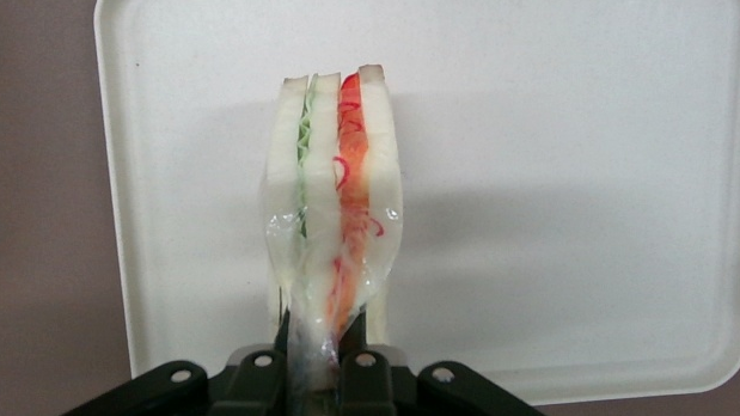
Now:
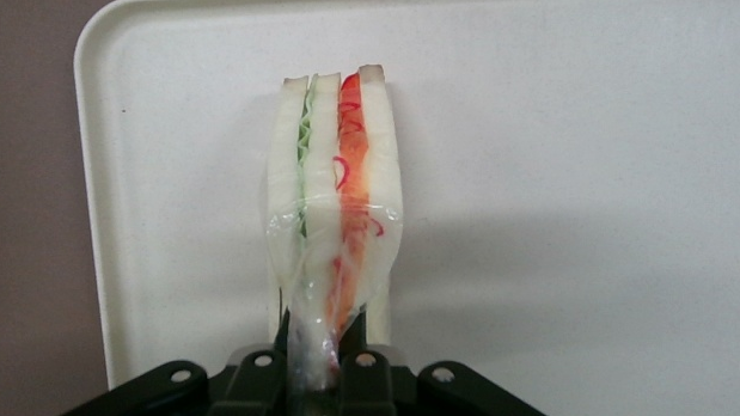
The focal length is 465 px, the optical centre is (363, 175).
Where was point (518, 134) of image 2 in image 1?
[490, 101]
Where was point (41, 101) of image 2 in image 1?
[62, 52]
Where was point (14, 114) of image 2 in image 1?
[39, 63]
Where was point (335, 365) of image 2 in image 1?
moved
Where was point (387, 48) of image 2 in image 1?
[377, 17]
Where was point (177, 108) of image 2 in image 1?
[186, 64]
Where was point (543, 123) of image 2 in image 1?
[513, 92]
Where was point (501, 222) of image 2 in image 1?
[471, 179]
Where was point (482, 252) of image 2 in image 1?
[452, 204]
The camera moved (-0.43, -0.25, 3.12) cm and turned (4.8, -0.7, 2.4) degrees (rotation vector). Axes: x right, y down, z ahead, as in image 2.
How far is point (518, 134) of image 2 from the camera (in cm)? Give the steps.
In image 1: (490, 101)
Lens distortion: small
Corrected for the turn = (490, 101) rotated by (-4.8, 0.7, -2.4) degrees = (492, 135)
Shift in x = 492 − 518 = -26 px
Pixels from centre = 492 − 363 = 129 px
Depth = (focal length × move right − pixels from centre × move ahead) / shift = (465 × (-0.43) − 129 × 3.12) / (-26) = (-199.95 − 402.48) / (-26) = -602.43 / (-26) = 23.2 cm
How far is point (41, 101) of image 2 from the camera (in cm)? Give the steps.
In image 1: (62, 52)
Lens distortion: small
Corrected for the turn = (62, 52) rotated by (-4.8, 0.7, -2.4) degrees = (71, 106)
Shift in x = 71 − 41 = 30 px
Pixels from centre = 71 − 363 = -292 px
Depth = (focal length × move right − pixels from centre × move ahead) / shift = (465 × (-0.43) − (-292) × 3.12) / 30 = (-199.95 − (-911.04)) / 30 = 711.09 / 30 = 23.7 cm
